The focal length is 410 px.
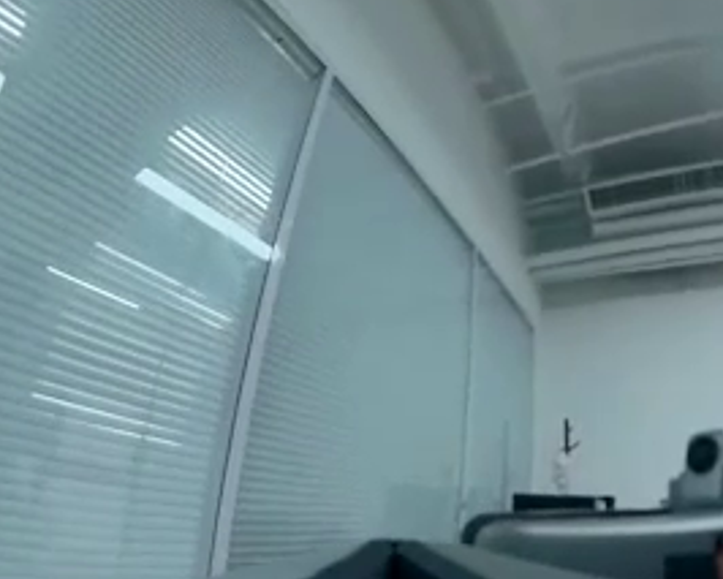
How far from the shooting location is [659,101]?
82.74 inches

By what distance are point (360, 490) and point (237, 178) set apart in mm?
847

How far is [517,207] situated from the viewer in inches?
105.89

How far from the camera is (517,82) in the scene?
230.2 cm

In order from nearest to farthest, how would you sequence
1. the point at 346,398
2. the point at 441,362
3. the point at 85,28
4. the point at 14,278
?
1. the point at 14,278
2. the point at 85,28
3. the point at 346,398
4. the point at 441,362

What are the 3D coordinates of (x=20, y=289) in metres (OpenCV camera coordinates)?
(-0.518, -0.014, 0.523)

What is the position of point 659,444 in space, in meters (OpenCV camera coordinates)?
(1.832, 0.904, 2.059)

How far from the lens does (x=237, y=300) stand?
2.771ft

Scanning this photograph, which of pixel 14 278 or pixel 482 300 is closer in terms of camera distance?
pixel 14 278

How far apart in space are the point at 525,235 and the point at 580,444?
146.5cm

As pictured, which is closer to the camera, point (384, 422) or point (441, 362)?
point (384, 422)

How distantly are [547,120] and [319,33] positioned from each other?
1.58 metres

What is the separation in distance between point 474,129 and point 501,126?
19.91 inches

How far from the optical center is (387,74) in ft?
4.97

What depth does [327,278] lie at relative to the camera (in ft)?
3.52

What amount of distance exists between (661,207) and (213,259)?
2541mm

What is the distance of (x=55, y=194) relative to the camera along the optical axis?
588 millimetres

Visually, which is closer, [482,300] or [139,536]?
[139,536]

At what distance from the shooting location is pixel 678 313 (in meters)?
2.37

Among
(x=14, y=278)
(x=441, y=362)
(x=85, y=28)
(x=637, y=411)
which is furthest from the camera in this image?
(x=637, y=411)

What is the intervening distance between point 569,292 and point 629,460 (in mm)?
1270

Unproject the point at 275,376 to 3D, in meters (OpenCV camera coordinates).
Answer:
(-0.189, 0.190, 0.875)

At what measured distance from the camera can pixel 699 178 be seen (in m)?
1.99
